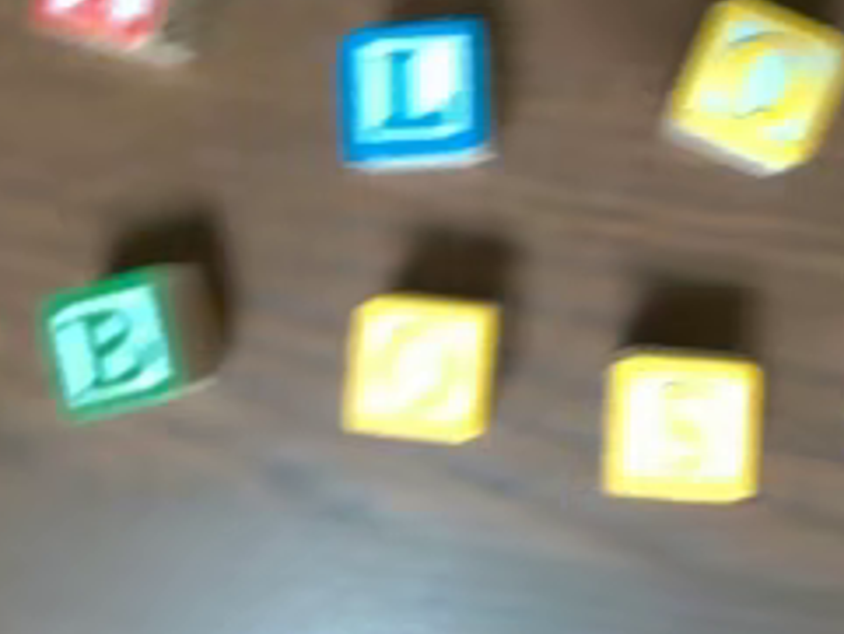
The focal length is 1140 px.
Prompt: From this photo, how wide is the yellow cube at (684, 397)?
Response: 1.3 inches

